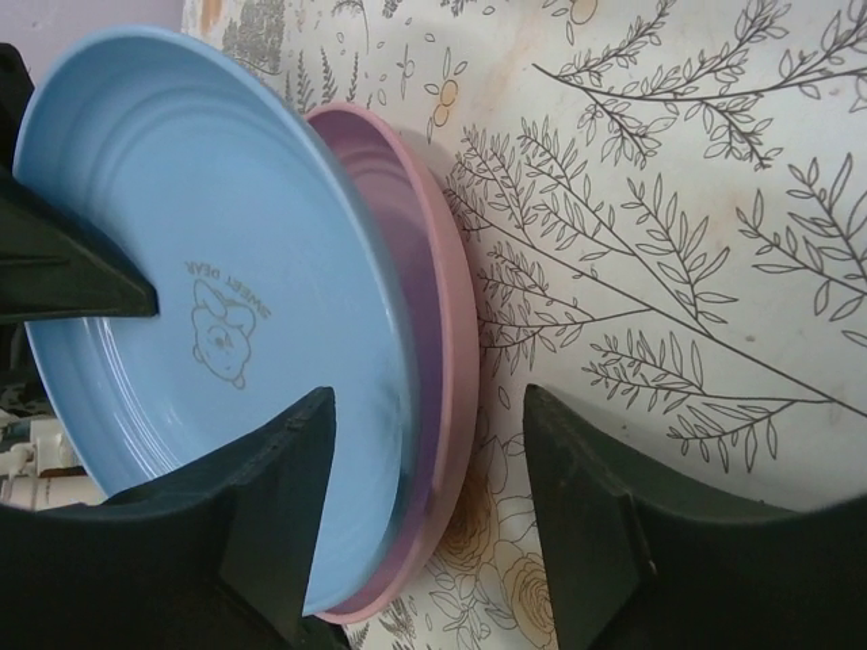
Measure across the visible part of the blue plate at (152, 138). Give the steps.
True size ~ 18.3 cm
Edge pixels: (79, 44), (353, 593)
Apparent size = sqrt((353 - 79)**2 + (593 - 44)**2) = 614 px
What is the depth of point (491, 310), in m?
0.168
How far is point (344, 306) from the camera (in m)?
0.159
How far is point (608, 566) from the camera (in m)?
0.076
